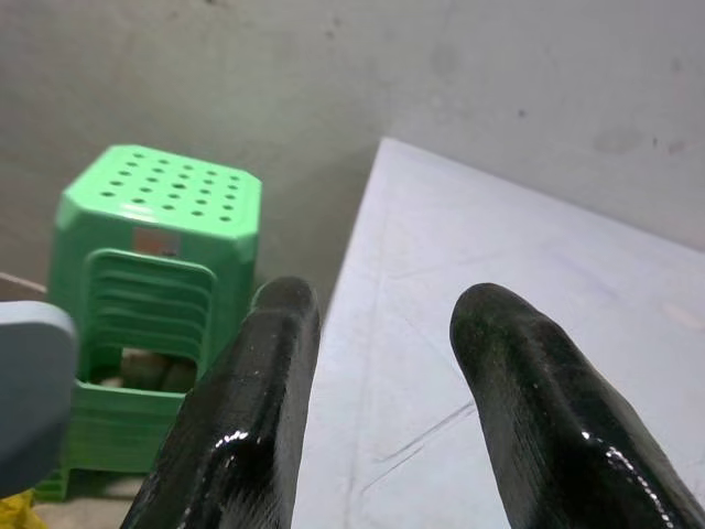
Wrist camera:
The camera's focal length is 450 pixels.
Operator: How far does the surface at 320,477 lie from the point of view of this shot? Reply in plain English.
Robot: The z-distance from the camera to the surface at 320,477 is 17.4cm.
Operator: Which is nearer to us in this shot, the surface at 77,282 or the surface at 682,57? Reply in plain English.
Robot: Depth-wise, of the surface at 77,282 and the surface at 682,57, the nearer is the surface at 77,282.
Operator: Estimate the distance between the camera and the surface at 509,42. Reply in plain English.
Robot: The z-distance from the camera to the surface at 509,42 is 83.2cm.
